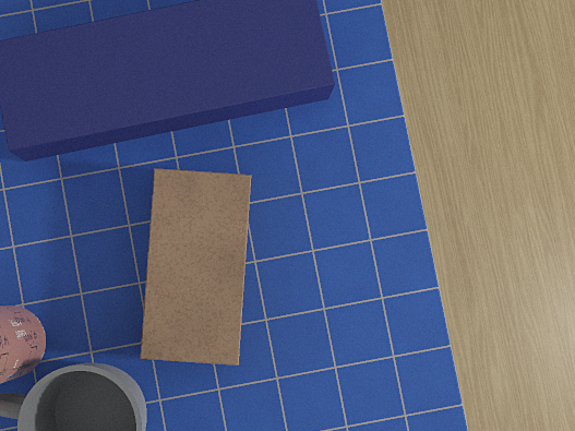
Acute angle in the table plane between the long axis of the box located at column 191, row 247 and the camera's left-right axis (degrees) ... 86
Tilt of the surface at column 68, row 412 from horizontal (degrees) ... 0
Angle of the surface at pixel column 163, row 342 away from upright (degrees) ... 90
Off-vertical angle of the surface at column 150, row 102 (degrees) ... 90
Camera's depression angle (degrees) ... 84
